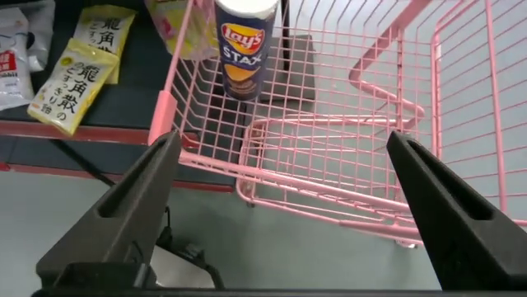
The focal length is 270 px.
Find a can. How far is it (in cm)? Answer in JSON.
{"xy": [244, 16], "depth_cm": 25.2}
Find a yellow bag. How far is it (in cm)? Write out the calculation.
Pixel: (64, 97)
Endpoints: (49, 123), (95, 48)
Span in the image = sqrt((95 - 49)^2 + (123 - 48)^2) = 88 px
True span ≈ 18.5 cm
Depth = focal length * true span / span in the image = 270 * 18.5 / 88 = 56.8 cm
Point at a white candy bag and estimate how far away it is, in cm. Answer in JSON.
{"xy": [17, 95], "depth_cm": 57.5}
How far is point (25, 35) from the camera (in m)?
0.581
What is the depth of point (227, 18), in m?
0.263
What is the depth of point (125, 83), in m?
0.581
